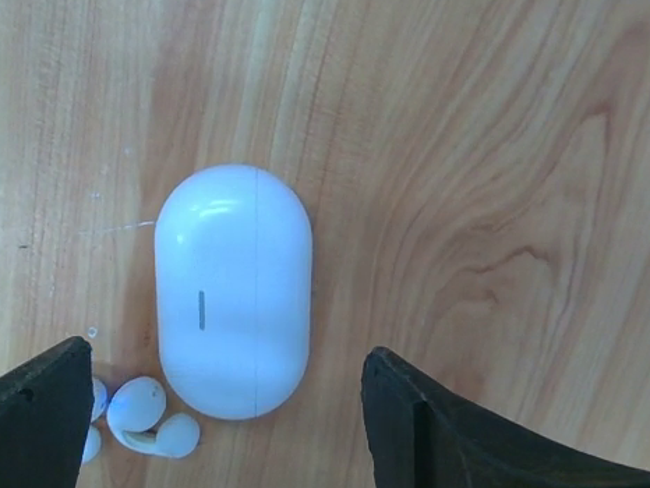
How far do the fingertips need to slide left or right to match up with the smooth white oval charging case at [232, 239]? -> 2 millimetres to the right.
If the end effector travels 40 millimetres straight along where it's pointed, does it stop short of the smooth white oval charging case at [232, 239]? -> No.
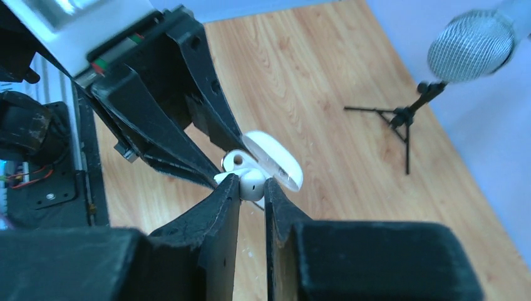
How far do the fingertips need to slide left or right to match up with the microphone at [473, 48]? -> 148 millimetres to the right.
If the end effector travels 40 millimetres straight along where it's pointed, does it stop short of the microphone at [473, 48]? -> Yes.
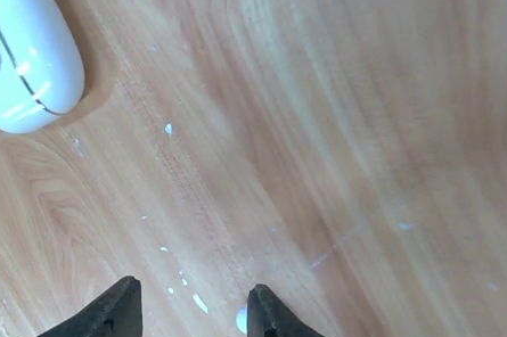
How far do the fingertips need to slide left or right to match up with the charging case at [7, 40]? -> 63 millimetres to the left.
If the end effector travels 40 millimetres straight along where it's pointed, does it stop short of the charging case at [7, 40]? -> Yes.
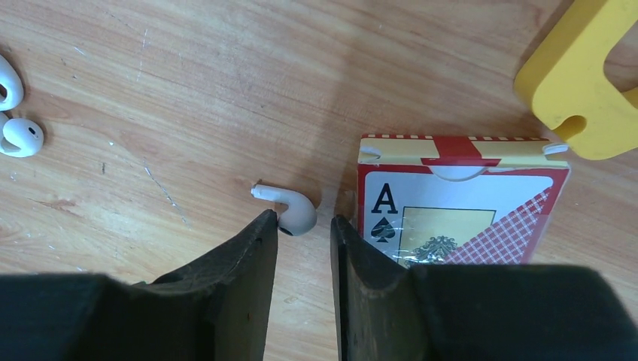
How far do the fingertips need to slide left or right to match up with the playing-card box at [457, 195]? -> 54 millimetres to the right.
